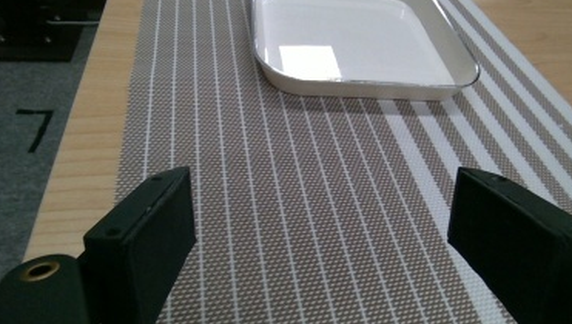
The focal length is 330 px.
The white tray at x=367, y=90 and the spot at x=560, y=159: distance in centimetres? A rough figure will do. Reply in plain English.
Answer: My estimate is 13 cm.
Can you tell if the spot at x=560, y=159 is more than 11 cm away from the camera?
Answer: yes
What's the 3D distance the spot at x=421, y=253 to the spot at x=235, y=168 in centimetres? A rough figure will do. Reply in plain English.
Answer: About 10 cm, straight-line.
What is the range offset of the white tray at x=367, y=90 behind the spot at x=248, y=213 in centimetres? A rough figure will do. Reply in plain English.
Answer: Estimated 5 cm.
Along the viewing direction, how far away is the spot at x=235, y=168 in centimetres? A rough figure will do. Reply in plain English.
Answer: 17 cm, roughly.
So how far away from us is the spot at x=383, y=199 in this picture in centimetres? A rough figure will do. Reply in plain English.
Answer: Maybe 17 cm.
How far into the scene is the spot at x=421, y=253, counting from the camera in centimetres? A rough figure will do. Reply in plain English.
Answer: It's roughly 16 cm from the lens.
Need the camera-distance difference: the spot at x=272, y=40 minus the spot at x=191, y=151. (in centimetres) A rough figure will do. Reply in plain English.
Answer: The gap is 7 cm.
